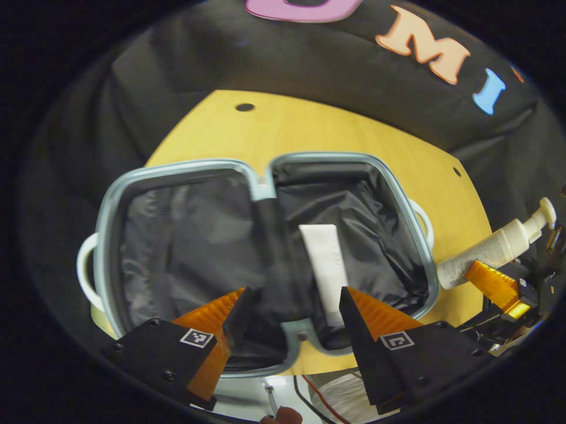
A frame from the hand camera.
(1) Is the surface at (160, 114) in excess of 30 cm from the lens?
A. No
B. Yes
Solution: B.
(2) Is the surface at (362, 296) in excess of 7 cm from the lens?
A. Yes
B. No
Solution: A.
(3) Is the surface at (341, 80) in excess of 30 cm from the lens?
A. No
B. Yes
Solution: B.
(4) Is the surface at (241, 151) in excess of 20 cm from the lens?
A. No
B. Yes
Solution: B.
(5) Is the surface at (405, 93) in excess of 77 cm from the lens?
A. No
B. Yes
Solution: A.
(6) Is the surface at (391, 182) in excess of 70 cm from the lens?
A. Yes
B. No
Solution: B.
